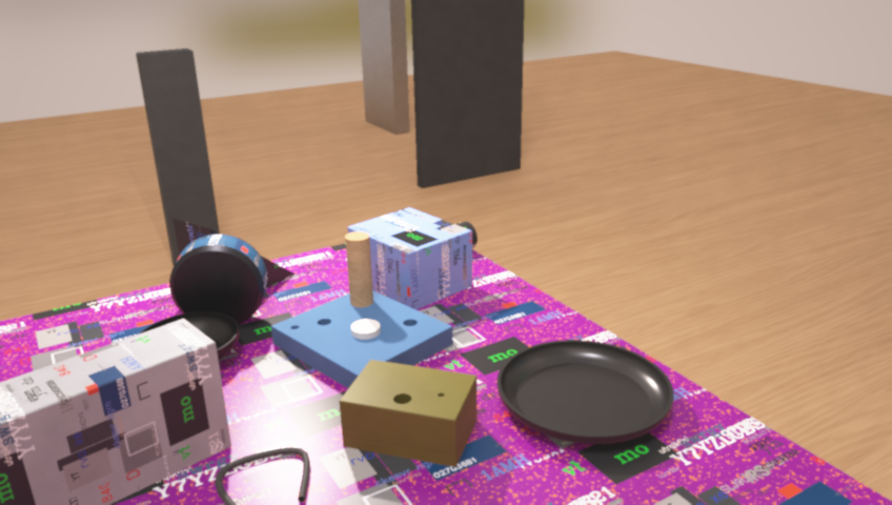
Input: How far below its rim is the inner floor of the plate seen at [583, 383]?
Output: 1.4 centimeters
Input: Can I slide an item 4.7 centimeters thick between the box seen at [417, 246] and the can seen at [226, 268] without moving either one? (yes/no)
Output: yes
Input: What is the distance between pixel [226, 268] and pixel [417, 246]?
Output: 17.7 centimeters
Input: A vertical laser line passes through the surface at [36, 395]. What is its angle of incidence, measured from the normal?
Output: 0 deg
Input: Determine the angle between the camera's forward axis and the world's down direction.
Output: 67 deg
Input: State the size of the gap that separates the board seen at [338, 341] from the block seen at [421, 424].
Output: 1.5 centimeters
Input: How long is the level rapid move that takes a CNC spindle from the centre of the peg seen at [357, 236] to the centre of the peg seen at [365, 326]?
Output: 5.9 centimeters
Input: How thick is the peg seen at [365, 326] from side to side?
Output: 2.5 centimeters
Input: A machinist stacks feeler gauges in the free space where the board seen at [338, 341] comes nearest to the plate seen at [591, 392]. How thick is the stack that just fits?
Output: 6.8 centimeters
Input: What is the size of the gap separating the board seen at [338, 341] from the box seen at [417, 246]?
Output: 1.7 centimeters
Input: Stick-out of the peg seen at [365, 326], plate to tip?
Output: 0.6 centimeters
